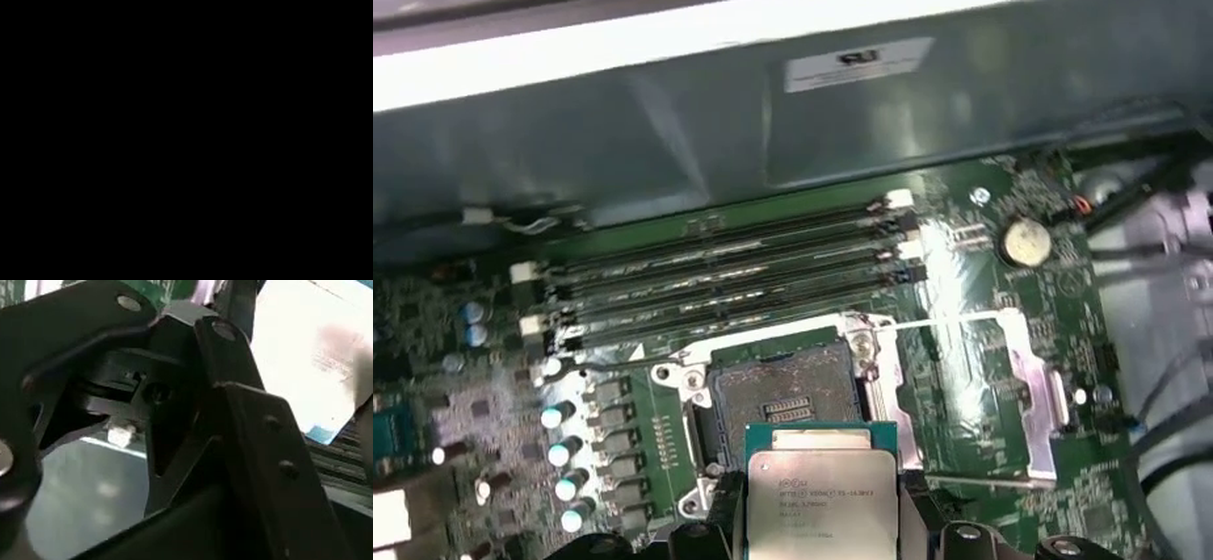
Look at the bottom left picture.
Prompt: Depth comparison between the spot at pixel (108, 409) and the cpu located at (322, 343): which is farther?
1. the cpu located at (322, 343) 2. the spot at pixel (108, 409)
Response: 1

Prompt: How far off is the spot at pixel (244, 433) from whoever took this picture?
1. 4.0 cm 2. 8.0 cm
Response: 2

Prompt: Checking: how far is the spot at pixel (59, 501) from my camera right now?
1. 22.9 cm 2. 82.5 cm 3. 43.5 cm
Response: 1

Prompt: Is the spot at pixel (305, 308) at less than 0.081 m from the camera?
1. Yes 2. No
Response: 2

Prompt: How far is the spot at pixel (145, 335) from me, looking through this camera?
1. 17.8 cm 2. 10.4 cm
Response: 2

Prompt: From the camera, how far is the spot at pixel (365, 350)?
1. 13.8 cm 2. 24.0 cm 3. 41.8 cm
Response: 1

